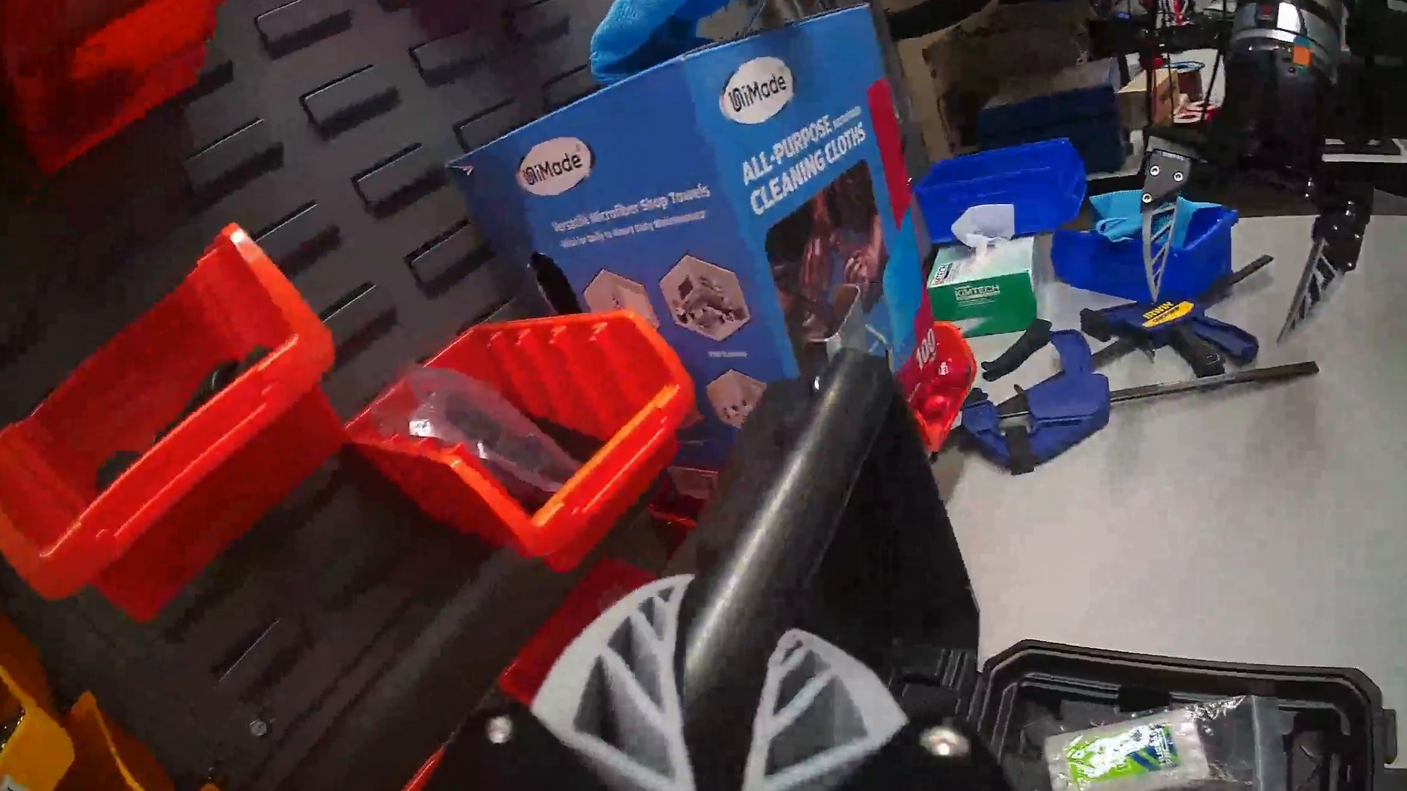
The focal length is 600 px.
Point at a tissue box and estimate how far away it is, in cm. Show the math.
Location: (985, 295)
Edges: (980, 253), (988, 333)
Span in pixels = sqrt((988 - 980)^2 + (333 - 253)^2) = 80 px
True span ≈ 9.6 cm
Distance from the camera = focal length * true span / span in pixels = 600 * 9.6 / 80 = 72.0 cm
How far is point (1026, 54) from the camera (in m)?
1.01
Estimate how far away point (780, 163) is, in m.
0.25
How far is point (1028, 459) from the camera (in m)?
0.50
